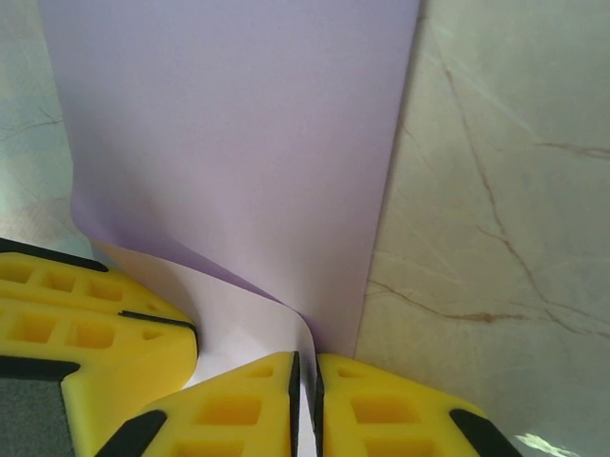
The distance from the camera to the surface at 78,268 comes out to 11.4 centimeters.
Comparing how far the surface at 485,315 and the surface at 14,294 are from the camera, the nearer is the surface at 485,315.
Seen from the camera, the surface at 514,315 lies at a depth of 6.2 centimeters.
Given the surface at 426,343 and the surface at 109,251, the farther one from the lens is the surface at 109,251.
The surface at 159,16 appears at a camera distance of 7.7 centimeters.
